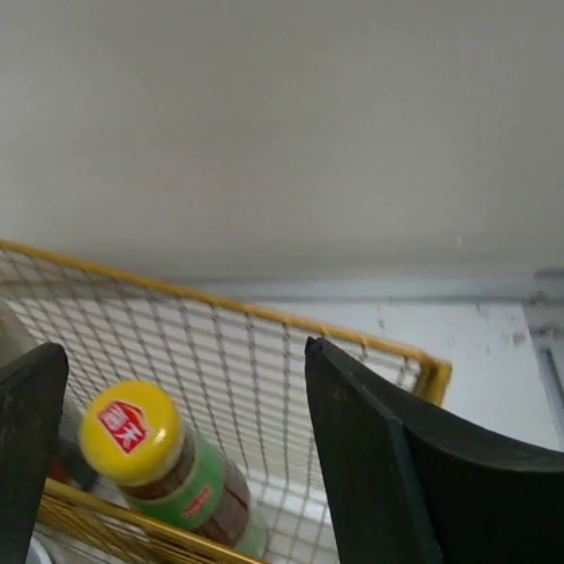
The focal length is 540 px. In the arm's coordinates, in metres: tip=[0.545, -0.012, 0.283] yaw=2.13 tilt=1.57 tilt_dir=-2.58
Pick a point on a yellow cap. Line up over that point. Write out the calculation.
Yellow cap: at (130, 427)
Spot straight below the gripper: (217, 458)
Offset right in the picture ~ -0.025 m
Offset up in the picture ~ -0.003 m
Picture right, in the arm's axes = (cos(yaw), sin(yaw)) = (cos(2.13), sin(2.13)) = (-0.531, 0.848)
Picture up, in the arm's axes = (-sin(yaw), cos(yaw)) = (-0.848, -0.531)
Move = offset right * picture right + offset up * picture up = -0.025 * (-0.531, 0.848) + (-0.003) * (-0.848, -0.531) = (0.016, -0.020) m
Goal = tip + move = (0.545, -0.012) + (0.016, -0.020) = (0.561, -0.032) m
Distance to move = sqrt(0.016**2 + (-0.020)**2) = 0.026 m
Lined up to begin with (within 0.02 m)? 0.026 >= 0.02, so no
